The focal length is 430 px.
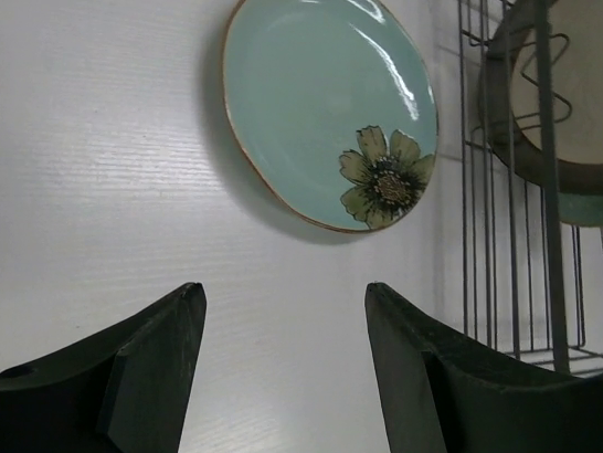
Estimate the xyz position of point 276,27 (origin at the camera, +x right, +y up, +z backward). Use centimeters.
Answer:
(-1.8, 14.0, -30.9)

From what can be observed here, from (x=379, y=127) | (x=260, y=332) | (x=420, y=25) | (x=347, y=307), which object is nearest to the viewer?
(x=260, y=332)

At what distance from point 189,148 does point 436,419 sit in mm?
233

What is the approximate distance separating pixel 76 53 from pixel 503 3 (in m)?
0.446

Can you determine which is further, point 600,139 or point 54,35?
point 600,139

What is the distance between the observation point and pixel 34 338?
0.214 metres

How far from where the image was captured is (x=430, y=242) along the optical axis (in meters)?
0.380

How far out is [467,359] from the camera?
0.257ft

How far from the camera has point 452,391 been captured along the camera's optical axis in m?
0.066

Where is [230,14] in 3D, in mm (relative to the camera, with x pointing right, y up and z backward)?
(-45, 133, -276)

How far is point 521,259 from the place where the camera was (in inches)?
17.95

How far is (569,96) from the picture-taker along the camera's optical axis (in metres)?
0.376

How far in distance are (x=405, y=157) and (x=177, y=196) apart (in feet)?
0.632

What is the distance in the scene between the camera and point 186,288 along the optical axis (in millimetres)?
134

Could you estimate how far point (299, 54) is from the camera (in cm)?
32.0

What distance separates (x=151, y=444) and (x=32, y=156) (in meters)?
0.187

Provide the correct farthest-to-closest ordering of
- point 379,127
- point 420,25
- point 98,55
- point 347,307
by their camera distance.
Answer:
point 420,25
point 379,127
point 347,307
point 98,55

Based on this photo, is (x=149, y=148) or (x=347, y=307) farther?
(x=347, y=307)

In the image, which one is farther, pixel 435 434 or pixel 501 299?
pixel 501 299

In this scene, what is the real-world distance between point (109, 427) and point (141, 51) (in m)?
0.242

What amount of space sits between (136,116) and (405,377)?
22.3 cm

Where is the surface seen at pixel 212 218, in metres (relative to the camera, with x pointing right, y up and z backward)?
(-0.056, 0.005, -0.273)

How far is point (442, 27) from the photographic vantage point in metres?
0.425
